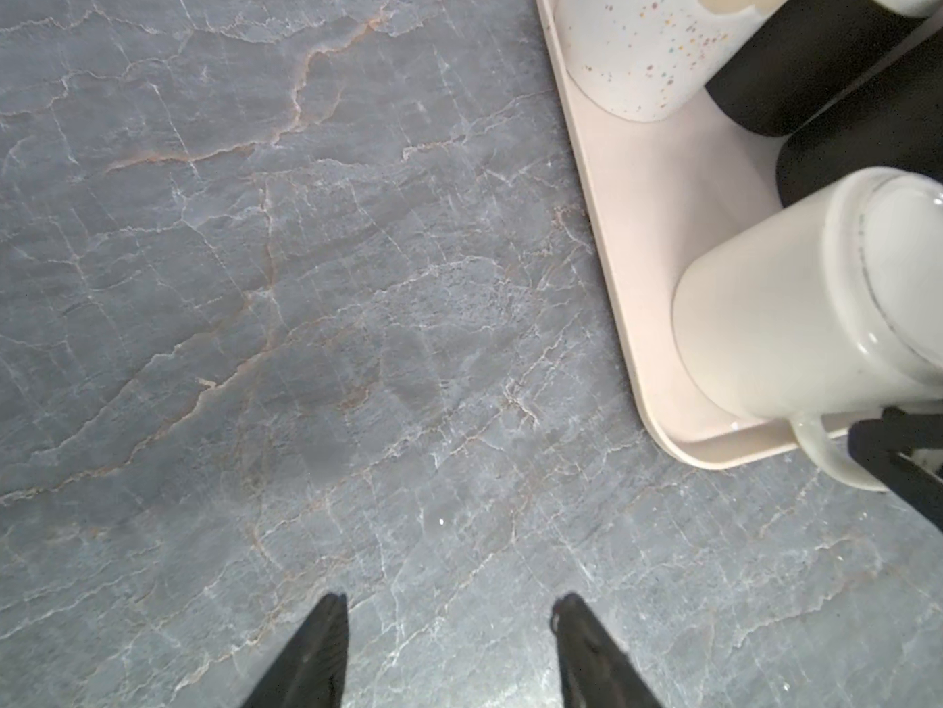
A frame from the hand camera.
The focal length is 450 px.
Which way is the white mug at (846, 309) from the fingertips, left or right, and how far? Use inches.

5.4 in right.

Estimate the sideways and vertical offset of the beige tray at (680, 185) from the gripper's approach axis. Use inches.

5.0 in right, 2.1 in up.

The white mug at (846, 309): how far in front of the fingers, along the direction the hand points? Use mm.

Approx. 84 mm.

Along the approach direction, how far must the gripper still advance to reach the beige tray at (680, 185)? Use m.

Approx. 0.195 m.

